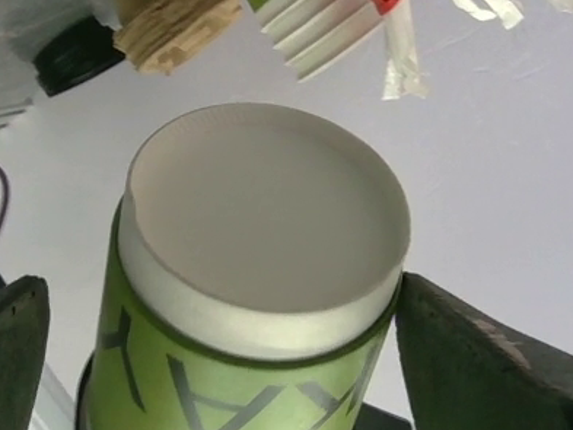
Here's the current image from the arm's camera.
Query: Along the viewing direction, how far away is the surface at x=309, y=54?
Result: 0.500 m
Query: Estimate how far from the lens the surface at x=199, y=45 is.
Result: 0.619 m
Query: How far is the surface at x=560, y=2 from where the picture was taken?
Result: 0.437 m
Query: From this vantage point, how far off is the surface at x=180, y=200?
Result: 0.126 m
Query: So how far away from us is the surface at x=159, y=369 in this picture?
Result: 0.133 m
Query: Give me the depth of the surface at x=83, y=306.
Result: 0.827 m
